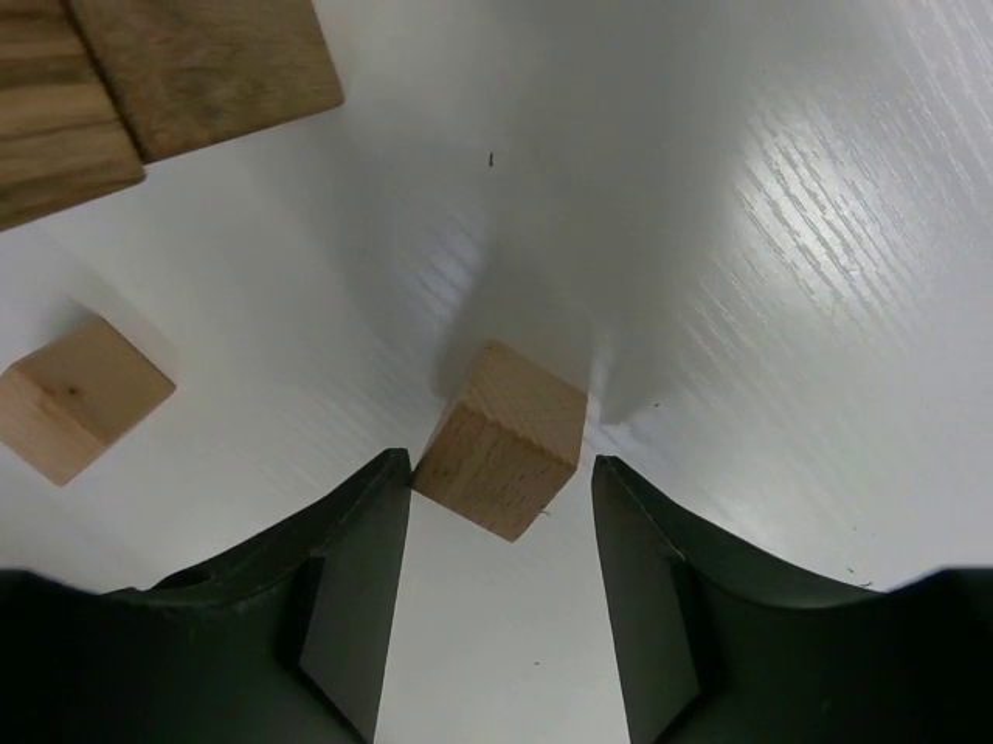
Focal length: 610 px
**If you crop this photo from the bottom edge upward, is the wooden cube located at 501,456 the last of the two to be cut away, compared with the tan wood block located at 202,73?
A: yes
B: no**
B

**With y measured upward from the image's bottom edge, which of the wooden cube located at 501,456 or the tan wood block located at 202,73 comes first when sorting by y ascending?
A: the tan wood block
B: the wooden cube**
B

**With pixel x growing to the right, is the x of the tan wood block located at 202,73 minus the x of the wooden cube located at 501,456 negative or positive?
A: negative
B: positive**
A

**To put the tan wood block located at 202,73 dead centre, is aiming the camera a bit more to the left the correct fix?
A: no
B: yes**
B

